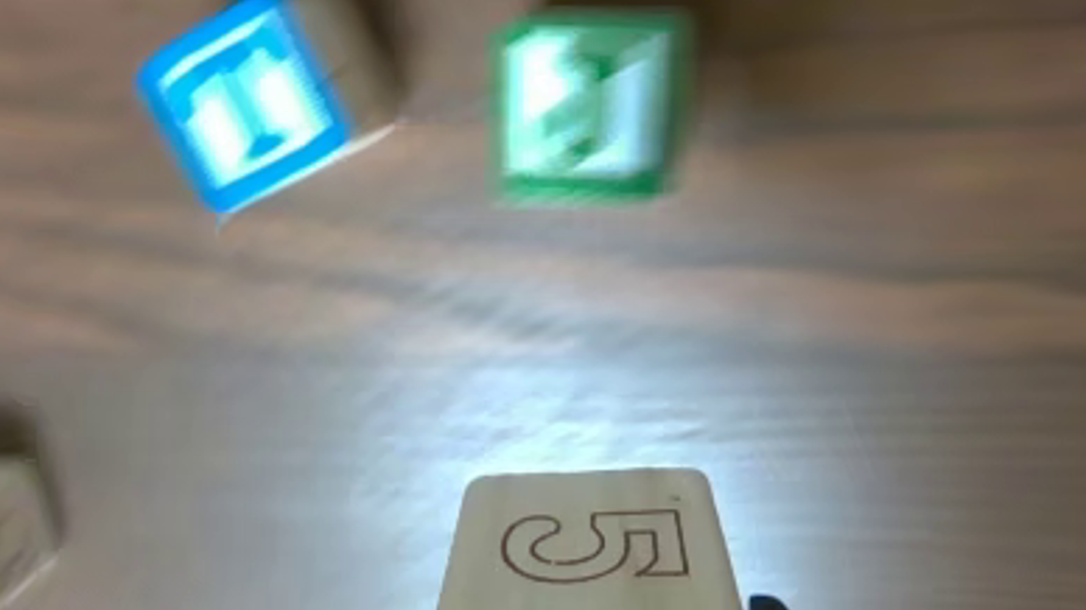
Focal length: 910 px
The real-world width of the green-faced block at pixel (589, 107) is close to 1.3in.
The picture puts the blue-faced block at pixel (250, 104) at a depth of 6.4in.
The green-faced block at pixel (589, 107) appears at a camera distance of 6.0in.
